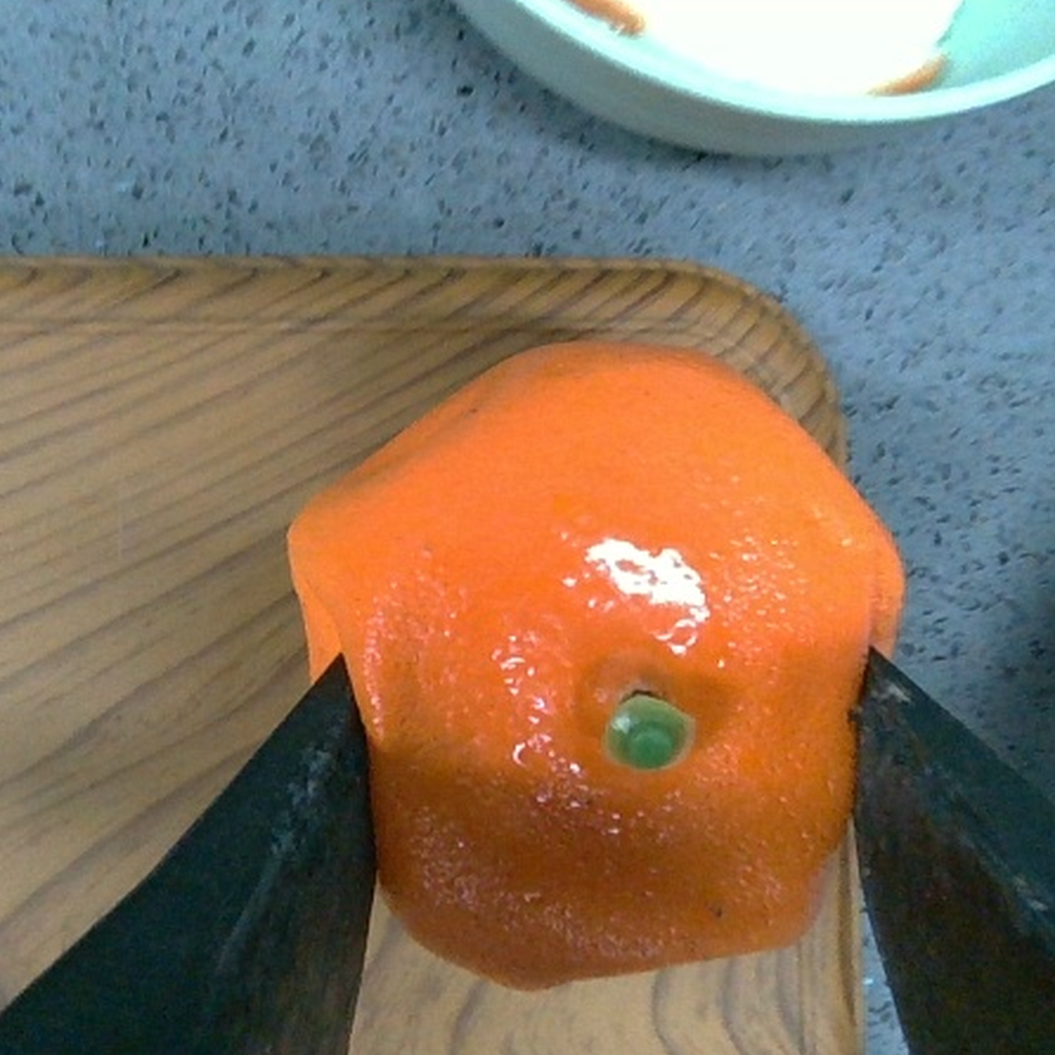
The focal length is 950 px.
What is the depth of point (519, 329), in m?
0.16
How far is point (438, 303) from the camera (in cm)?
15.6
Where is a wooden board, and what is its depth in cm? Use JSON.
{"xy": [39, 469], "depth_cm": 14.7}
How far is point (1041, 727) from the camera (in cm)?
17.4
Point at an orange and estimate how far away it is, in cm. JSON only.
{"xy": [602, 590], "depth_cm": 8.4}
